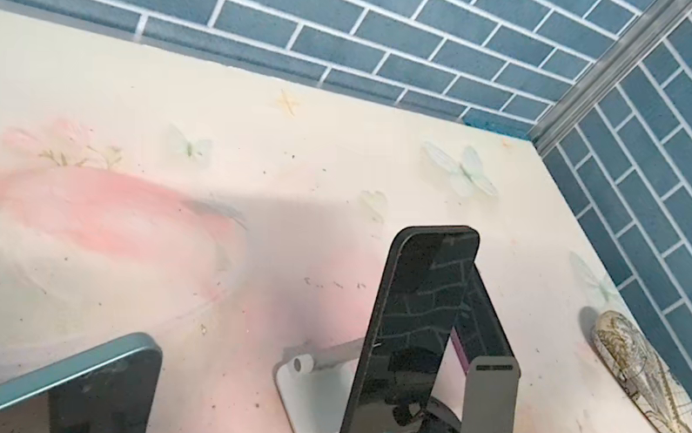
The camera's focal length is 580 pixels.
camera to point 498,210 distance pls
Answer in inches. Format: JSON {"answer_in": 29.4}
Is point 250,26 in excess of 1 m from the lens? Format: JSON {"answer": false}
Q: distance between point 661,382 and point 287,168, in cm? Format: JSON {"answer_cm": 48.6}
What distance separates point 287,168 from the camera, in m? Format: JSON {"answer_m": 0.573}
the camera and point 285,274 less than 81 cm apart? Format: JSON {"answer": true}
